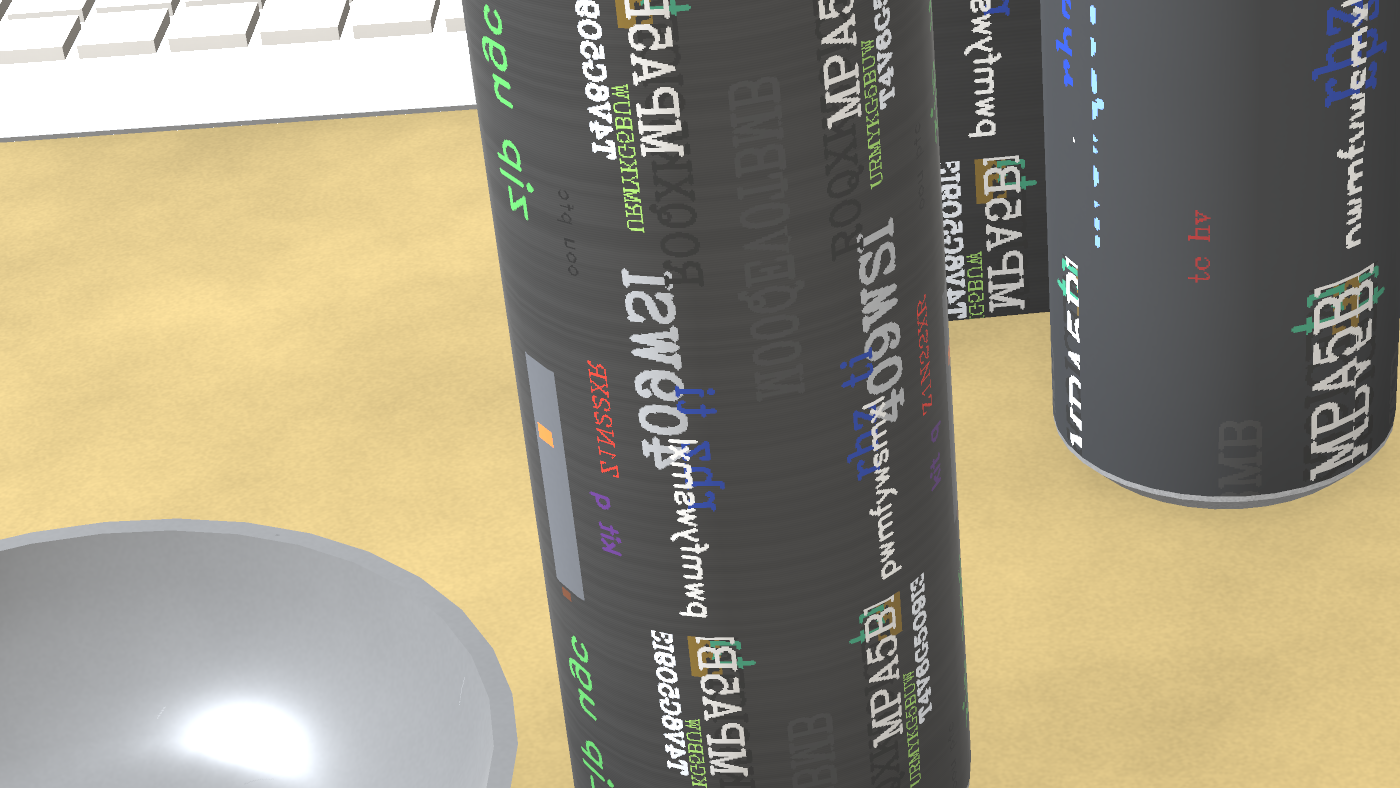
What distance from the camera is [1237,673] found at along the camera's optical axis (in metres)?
0.401

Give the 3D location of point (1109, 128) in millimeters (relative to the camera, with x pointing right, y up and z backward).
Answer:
(58, 38, -407)

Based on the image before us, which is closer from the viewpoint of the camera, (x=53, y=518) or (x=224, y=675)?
(x=224, y=675)

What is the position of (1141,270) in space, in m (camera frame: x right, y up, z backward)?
(0.064, 0.018, -0.415)

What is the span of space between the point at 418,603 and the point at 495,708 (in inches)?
1.09

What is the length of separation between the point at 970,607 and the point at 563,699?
0.076 metres

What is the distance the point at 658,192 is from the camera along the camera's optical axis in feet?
1.019

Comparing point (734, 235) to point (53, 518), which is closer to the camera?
point (734, 235)

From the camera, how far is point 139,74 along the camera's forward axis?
0.579 meters

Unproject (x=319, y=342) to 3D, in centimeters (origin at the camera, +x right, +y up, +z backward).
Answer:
(-6.7, 0.9, -50.6)

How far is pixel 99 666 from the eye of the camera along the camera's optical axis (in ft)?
1.323

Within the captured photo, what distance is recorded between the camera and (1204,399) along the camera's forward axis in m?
0.422

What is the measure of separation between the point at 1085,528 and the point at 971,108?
0.254ft

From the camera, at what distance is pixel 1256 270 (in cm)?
41.0

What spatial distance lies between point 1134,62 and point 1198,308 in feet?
0.128

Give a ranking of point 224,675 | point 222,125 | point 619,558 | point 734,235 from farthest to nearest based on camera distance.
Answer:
point 222,125
point 224,675
point 619,558
point 734,235

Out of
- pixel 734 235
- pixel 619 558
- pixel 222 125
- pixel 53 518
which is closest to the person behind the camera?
pixel 734 235

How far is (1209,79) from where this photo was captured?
15.55 inches

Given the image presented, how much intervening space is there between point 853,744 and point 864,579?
2.4cm

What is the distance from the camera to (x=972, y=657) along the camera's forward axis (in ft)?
1.344

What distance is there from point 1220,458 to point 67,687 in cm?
17.1

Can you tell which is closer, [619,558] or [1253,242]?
[619,558]

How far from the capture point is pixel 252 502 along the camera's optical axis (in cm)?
46.2
